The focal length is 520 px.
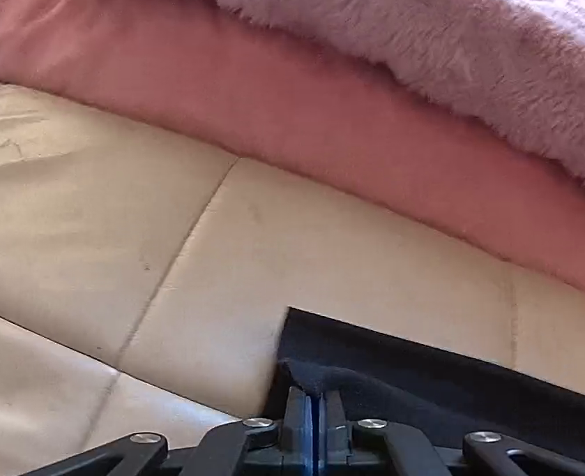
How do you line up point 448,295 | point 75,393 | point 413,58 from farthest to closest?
point 413,58 > point 448,295 > point 75,393

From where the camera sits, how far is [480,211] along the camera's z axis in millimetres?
356

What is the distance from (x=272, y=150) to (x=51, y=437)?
0.767 feet

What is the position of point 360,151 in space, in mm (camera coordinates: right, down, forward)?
(47, -61, 361)

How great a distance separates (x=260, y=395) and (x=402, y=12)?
26.8cm

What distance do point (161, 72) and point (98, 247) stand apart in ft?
0.51

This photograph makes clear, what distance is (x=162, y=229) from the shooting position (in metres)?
0.29

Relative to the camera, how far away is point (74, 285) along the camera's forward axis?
0.849 ft

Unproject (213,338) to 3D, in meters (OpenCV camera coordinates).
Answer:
(-0.040, 0.050, 0.258)

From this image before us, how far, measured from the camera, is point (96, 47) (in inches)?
14.59

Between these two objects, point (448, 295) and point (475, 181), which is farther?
point (475, 181)

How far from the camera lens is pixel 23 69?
0.36 m

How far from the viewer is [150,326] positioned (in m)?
0.25

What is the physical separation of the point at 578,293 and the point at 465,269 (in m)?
0.10

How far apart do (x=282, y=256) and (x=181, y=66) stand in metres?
0.17

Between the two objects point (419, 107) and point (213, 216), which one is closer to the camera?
point (213, 216)

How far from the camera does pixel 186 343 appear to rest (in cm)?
25.2

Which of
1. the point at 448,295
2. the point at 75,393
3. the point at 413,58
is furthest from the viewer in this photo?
the point at 413,58

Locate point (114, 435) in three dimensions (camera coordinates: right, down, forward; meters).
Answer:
(-0.082, 0.088, 0.213)

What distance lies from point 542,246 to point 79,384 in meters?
0.32

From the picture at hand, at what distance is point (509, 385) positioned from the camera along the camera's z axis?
244 mm

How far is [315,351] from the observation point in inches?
9.83

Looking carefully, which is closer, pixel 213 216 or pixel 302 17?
pixel 213 216
